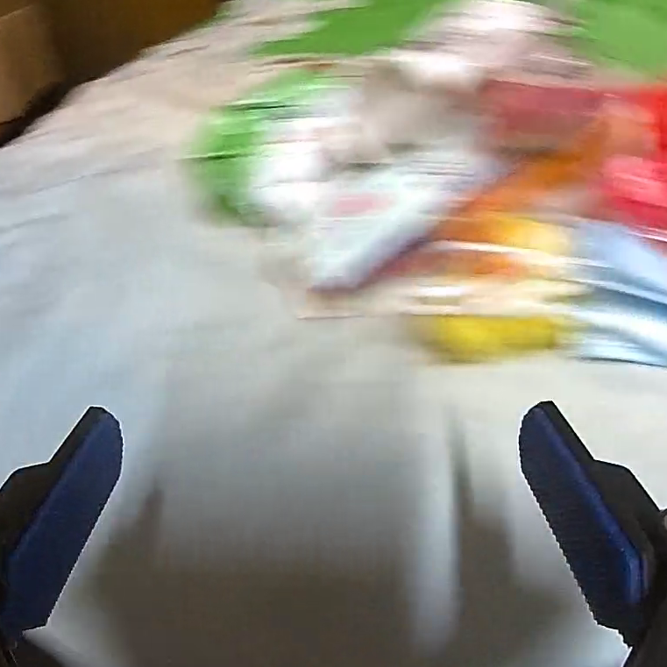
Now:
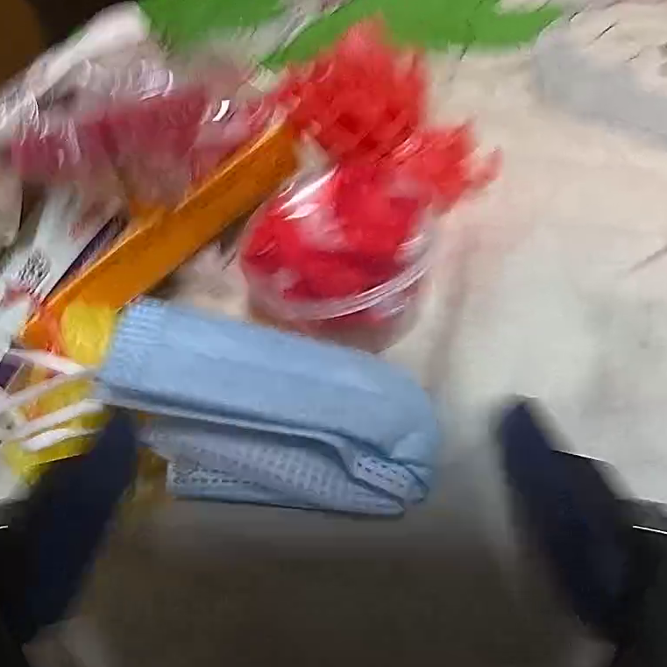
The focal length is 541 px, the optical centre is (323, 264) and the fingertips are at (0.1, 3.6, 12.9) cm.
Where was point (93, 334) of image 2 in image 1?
[541, 236]
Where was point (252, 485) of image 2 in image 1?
[641, 349]
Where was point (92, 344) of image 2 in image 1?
[543, 243]
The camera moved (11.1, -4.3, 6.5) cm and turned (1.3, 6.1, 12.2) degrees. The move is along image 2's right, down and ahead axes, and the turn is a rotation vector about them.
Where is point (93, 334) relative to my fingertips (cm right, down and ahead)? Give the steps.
Same point in image 1: (541, 236)
Lens distortion: too large to triangulate
Depth by eye ≈ 13.7 cm
Right of the camera ≈ -6.3 cm
Down from the camera ≈ 1.9 cm
Offset = (right, down, depth) - fingertips = (-6.3, 1.9, 13.7) - (0.1, 3.6, 12.9) = (-6.4, -1.7, 0.8) cm
Would the fingertips close on that exact spot? no
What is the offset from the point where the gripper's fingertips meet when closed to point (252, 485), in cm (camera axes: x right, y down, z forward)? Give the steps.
Same point in image 1: (641, 349)
Lens distortion: too large to triangulate
Depth by eye ≈ 11.4 cm
Right of the camera ≈ -1.6 cm
Down from the camera ≈ 5.0 cm
Offset = (right, down, depth) - fingertips = (-1.6, 5.0, 11.4) - (0.1, 3.6, 12.9) = (-1.7, 1.4, -1.5) cm
Would the fingertips close on that exact spot? yes
